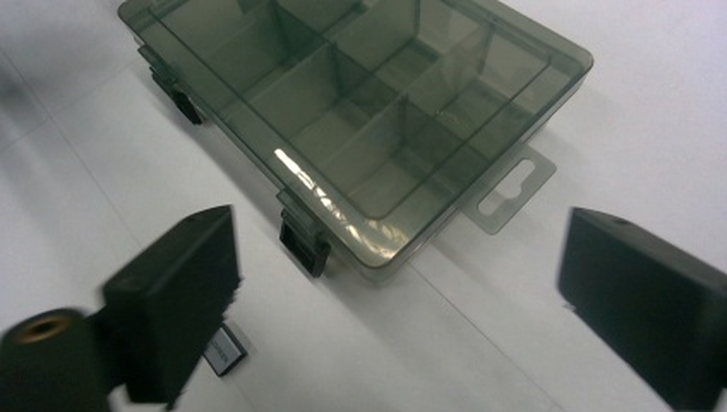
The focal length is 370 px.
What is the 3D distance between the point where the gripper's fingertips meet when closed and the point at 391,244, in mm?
21

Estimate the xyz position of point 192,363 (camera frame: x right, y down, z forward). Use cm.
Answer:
(-3.3, 3.1, 7.2)

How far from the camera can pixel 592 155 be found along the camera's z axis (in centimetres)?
19.1

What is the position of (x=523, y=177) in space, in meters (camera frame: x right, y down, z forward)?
(0.066, -0.011, 0.153)

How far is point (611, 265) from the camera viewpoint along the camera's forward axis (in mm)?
79

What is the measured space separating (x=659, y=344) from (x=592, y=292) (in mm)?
17

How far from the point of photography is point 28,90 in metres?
0.245

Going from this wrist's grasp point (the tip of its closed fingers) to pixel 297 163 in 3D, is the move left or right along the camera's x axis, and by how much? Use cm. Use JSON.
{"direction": "left", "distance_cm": 3.5}

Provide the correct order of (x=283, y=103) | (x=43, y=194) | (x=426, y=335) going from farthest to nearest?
1. (x=43, y=194)
2. (x=283, y=103)
3. (x=426, y=335)

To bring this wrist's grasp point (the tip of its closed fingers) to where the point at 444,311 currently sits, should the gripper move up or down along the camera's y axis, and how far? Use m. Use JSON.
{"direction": "down", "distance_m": 0.041}

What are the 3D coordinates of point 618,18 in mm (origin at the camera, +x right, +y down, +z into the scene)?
(155, -114, 225)

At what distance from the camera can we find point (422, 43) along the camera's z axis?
228mm

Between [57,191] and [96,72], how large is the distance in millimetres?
87

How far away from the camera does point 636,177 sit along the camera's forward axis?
184 millimetres

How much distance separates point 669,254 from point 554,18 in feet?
0.692

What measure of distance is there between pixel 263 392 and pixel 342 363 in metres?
0.036

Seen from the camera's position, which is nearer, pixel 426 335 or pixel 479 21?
pixel 426 335

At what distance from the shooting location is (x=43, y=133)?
0.754 feet

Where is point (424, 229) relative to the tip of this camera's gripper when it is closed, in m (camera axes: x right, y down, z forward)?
(0.013, 0.002, 0.022)

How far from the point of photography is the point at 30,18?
27.3cm

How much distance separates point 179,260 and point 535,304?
0.495ft

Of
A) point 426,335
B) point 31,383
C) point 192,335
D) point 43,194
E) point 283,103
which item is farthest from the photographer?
point 43,194

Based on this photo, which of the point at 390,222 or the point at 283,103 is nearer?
the point at 390,222

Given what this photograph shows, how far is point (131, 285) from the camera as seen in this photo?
6.0 cm

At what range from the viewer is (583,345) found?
0.157 meters

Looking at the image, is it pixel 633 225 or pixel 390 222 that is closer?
pixel 633 225

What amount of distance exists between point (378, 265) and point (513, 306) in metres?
0.076
